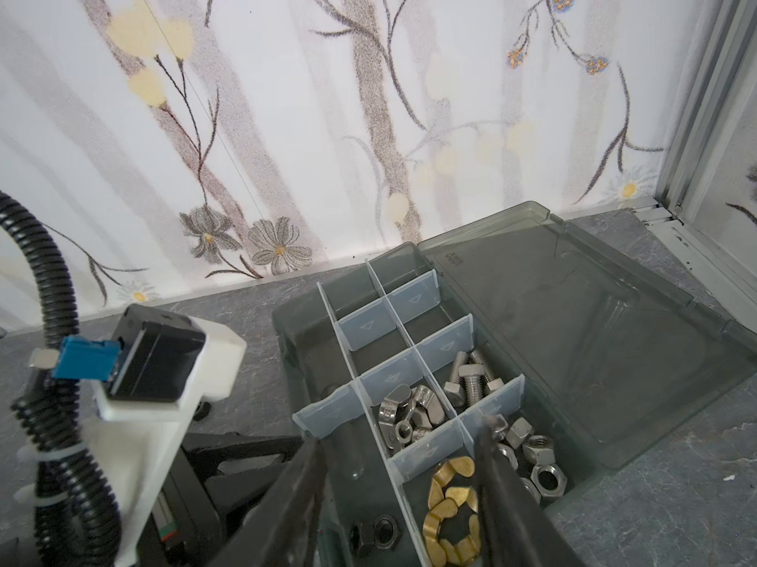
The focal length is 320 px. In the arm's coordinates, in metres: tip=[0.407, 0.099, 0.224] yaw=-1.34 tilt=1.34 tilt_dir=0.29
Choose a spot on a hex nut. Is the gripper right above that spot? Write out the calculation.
Hex nut: pixel (521, 430)
Spot straight below the gripper: below the picture
Offset right in the picture ≈ 0.060 m
Offset up in the picture ≈ 0.079 m
Picture right, in the arm's axes = (cos(yaw), sin(yaw)) = (cos(-1.34), sin(-1.34)) = (0.229, -0.973)
Picture up, in the arm's axes = (-sin(yaw), cos(yaw)) = (0.973, 0.229)
Move = offset right × picture right + offset up × picture up = 0.060 × (0.229, -0.973) + 0.079 × (0.973, 0.229) = (0.091, -0.040) m
New position = tip + move = (0.407, 0.099) + (0.091, -0.040) = (0.498, 0.059) m
Distance to move = √(0.091² + (-0.040)²) = 0.099 m
Lined up (within 0.02 m)? 0.099 ≥ 0.02, so no
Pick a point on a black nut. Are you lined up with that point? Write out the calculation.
Black nut: pixel (360, 532)
Spot straight below the gripper: below the picture
Offset right in the picture ≈ -0.073 m
Offset up in the picture ≈ 0.025 m
Picture right, in the arm's axes = (cos(yaw), sin(yaw)) = (cos(-1.34), sin(-1.34)) = (0.229, -0.973)
Picture up, in the arm's axes = (-sin(yaw), cos(yaw)) = (0.973, 0.229)
Move = offset right × picture right + offset up × picture up = -0.073 × (0.229, -0.973) + 0.025 × (0.973, 0.229) = (0.008, 0.077) m
New position = tip + move = (0.407, 0.099) + (0.008, 0.077) = (0.415, 0.176) m
Distance to move = √(0.008² + 0.077²) = 0.077 m
Lined up (within 0.02 m)? 0.077 ≥ 0.02, so no
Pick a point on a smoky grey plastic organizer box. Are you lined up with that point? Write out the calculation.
Smoky grey plastic organizer box: pixel (612, 357)
Spot straight below the gripper: below the picture
Offset right in the picture ≈ 0.166 m
Offset up in the picture ≈ 0.145 m
Picture right, in the arm's axes = (cos(yaw), sin(yaw)) = (cos(-1.34), sin(-1.34)) = (0.229, -0.973)
Picture up, in the arm's axes = (-sin(yaw), cos(yaw)) = (0.973, 0.229)
Move = offset right × picture right + offset up × picture up = 0.166 × (0.229, -0.973) + 0.145 × (0.973, 0.229) = (0.179, -0.128) m
New position = tip + move = (0.407, 0.099) + (0.179, -0.128) = (0.586, -0.029) m
Distance to move = √(0.179² + (-0.128)²) = 0.220 m
Lined up (within 0.02 m)? 0.220 ≥ 0.02, so no
